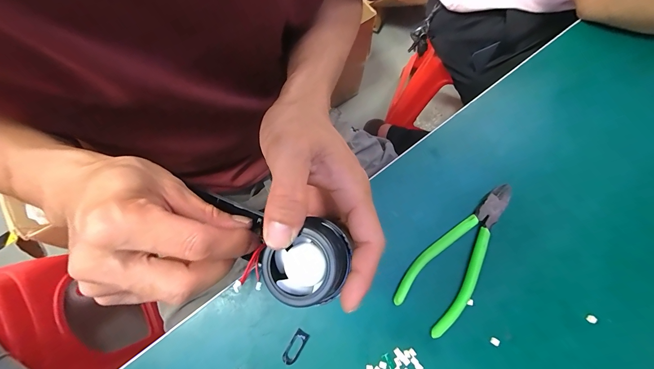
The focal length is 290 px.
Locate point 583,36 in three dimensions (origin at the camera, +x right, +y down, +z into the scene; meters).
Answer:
(0.309, -0.178, 0.347)

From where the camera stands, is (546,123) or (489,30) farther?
(489,30)

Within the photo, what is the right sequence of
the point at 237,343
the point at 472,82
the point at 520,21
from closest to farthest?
the point at 237,343, the point at 520,21, the point at 472,82

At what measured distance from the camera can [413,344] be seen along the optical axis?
25.0 cm

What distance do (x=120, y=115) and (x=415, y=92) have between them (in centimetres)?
74.6

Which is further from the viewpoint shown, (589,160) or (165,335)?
(589,160)

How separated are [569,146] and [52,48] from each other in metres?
0.50

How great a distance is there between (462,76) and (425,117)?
51.9 centimetres

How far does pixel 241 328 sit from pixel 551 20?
24.16 inches

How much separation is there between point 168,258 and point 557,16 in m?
0.62

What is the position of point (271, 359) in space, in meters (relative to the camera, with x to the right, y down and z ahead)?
(-0.048, 0.151, 0.247)

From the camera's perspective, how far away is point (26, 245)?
68.9cm

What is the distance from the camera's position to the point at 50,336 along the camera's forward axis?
0.52 meters

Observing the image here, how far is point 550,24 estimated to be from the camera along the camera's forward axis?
455mm

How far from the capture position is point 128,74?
0.20 meters

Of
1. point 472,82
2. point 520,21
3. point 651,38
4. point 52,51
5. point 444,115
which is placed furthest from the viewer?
point 444,115

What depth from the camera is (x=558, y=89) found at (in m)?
0.36

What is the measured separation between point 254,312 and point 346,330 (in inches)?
3.32

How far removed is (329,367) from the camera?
24.7cm

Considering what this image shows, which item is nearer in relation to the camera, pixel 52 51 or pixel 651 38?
pixel 52 51

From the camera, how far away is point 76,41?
6.87 inches

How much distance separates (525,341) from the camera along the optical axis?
0.831 feet

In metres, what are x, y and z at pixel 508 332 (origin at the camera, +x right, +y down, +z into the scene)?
(0.162, 0.132, 0.256)
